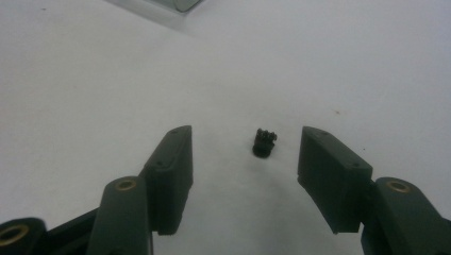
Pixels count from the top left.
**I'm curious how wide the small black knurled cylindrical nut is.**
That'd be about 1.0 centimetres.

**How big is the small black knurled cylindrical nut along its longest side?**
That's around 1.5 centimetres.

**What is the distance between the camera and the small black knurled cylindrical nut?**
It's 12.6 centimetres away.

